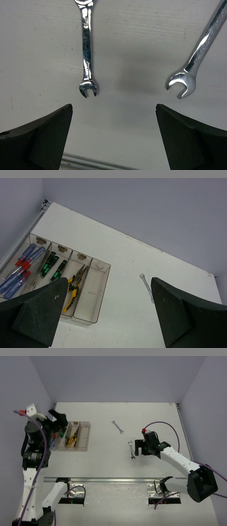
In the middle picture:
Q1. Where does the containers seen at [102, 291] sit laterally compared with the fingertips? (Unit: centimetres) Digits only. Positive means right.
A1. -3.8

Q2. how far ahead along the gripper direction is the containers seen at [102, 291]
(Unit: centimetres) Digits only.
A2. 16.9

